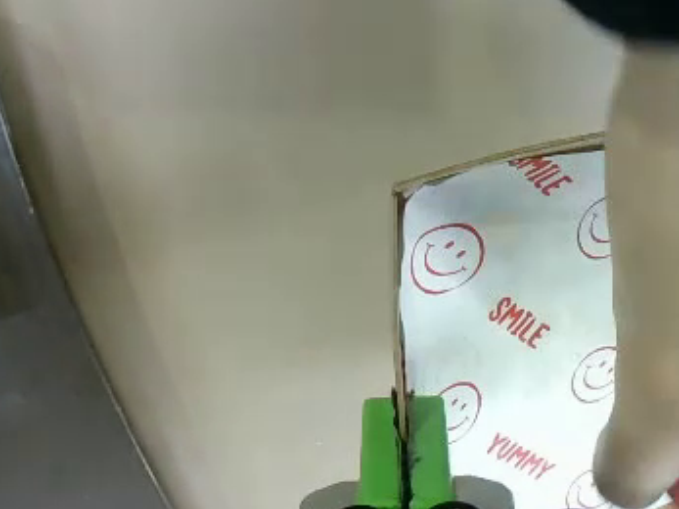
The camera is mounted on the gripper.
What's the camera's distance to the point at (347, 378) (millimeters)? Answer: 341 millimetres.
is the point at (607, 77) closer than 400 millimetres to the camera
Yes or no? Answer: Yes.
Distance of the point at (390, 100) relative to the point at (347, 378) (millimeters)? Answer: 136 millimetres.
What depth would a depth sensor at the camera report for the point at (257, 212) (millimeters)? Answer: 306 millimetres.
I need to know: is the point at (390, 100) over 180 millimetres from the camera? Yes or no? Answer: Yes.
